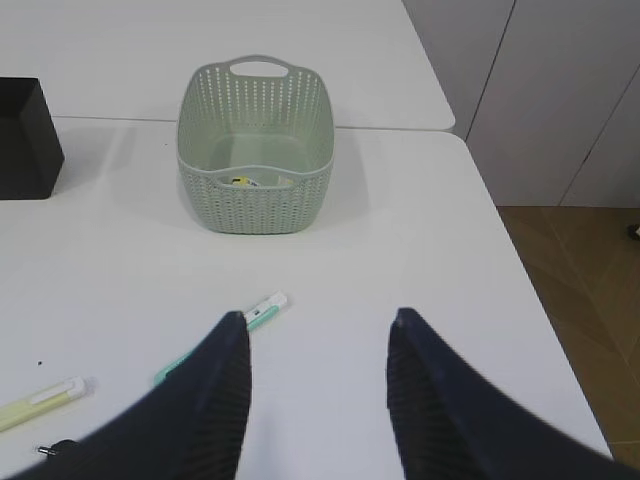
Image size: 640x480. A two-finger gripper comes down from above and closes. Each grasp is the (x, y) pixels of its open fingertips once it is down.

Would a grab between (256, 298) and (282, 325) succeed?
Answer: Yes

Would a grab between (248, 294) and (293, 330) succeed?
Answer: Yes

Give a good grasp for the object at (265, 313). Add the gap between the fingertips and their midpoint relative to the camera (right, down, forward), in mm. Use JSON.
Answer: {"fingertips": [[257, 299], [283, 323]], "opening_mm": 35, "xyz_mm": [-46, 80, 437]}

